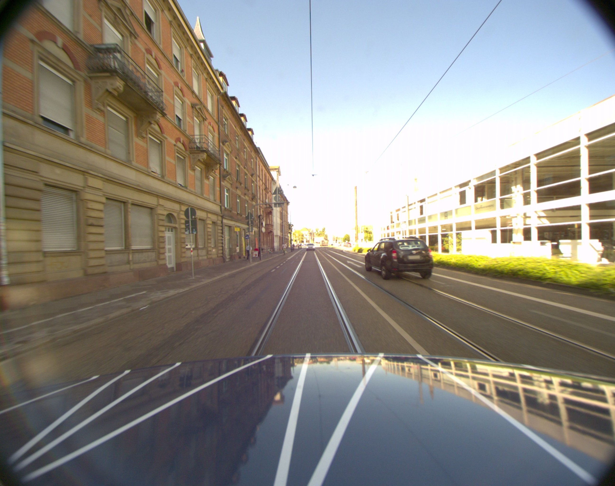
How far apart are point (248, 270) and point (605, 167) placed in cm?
2416

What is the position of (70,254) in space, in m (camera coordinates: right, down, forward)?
(-7.74, 0.31, 7.02)

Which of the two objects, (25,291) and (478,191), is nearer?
(25,291)

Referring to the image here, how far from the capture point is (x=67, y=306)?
242 inches

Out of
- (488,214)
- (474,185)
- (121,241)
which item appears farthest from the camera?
(474,185)

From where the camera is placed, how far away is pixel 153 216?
1050 centimetres

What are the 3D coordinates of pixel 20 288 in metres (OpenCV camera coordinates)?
(-7.40, 1.09, 5.54)

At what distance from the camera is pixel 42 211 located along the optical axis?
6.30 metres

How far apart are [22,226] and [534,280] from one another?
50.0ft

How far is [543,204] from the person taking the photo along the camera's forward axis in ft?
37.3

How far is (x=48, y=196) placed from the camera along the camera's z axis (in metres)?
6.46

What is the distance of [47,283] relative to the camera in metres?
6.21

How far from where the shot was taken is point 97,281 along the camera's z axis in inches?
297

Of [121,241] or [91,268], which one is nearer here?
[91,268]

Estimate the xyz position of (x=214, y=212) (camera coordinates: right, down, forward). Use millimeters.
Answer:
(-7333, -2530, 16798)

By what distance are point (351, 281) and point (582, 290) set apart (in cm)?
649

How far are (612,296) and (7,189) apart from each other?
15116 mm

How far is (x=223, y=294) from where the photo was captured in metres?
7.57

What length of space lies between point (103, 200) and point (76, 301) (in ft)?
11.9

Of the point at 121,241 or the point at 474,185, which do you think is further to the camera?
the point at 474,185

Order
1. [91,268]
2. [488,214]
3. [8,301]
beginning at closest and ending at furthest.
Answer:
1. [8,301]
2. [91,268]
3. [488,214]

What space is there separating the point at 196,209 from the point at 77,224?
288 inches

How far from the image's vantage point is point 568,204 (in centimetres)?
1026
